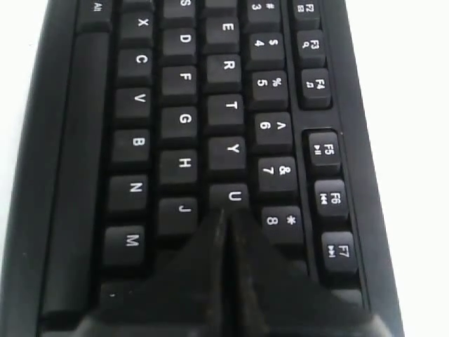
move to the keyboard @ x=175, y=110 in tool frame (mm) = 21 left; 41 up; 40 forward
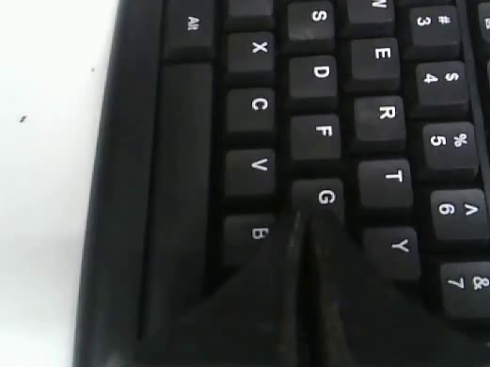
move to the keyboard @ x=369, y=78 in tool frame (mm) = 20 right; 41 up; 36 forward
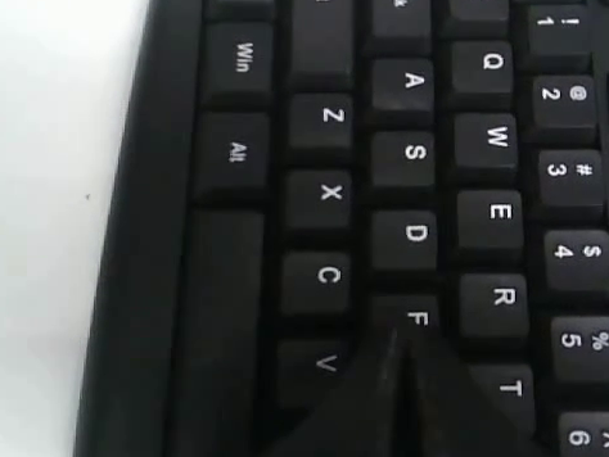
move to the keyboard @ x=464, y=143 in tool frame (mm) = 15 right; 41 up; 43 forward
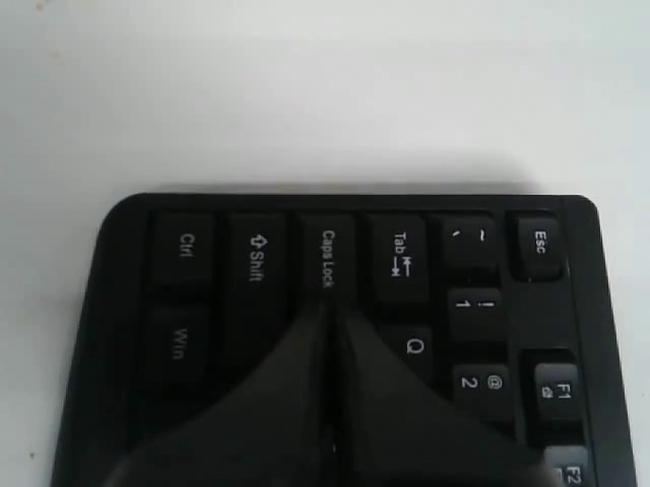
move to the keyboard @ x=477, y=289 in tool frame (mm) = 39 right; 11 up; 17 forward
